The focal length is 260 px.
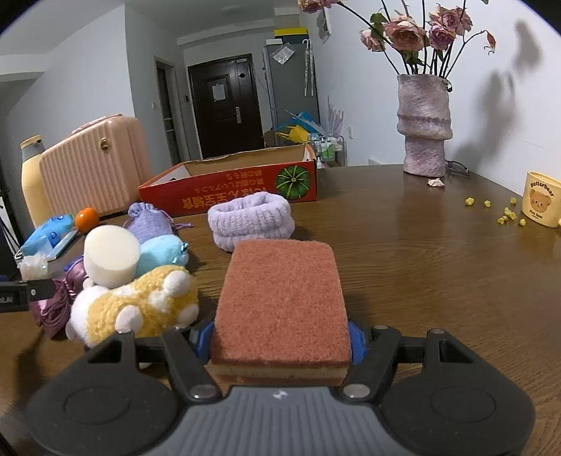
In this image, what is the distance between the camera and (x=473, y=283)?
20.6 centimetres

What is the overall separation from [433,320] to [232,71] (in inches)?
198.15

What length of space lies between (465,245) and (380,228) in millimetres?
118

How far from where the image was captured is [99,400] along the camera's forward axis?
4.3cm

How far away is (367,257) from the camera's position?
0.271 metres

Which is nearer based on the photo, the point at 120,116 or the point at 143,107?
the point at 120,116

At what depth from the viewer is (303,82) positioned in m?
2.548

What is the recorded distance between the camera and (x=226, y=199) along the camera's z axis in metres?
0.438

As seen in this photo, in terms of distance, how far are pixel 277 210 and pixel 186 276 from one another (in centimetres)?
13.3

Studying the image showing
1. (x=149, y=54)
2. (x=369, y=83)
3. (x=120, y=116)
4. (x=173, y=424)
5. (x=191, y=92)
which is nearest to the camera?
(x=173, y=424)

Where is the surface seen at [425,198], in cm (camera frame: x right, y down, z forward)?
(25.7, -9.8, 40.6)

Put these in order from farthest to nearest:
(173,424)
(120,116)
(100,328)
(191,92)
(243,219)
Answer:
(191,92)
(120,116)
(243,219)
(100,328)
(173,424)

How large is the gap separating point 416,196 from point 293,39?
3.059 meters

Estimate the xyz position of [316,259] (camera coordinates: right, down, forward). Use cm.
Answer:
(2.1, 0.4, 15.4)

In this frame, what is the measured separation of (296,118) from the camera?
246.7 centimetres

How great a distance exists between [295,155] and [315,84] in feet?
8.604

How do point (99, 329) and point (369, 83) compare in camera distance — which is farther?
point (369, 83)

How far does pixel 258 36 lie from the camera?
3.432 meters

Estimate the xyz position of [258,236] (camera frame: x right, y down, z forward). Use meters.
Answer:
(-0.025, -0.019, 0.291)

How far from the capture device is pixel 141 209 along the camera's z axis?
0.404 metres

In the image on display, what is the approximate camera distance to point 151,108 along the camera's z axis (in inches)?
101.15

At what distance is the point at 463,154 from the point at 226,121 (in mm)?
4539

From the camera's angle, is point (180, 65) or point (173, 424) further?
point (180, 65)
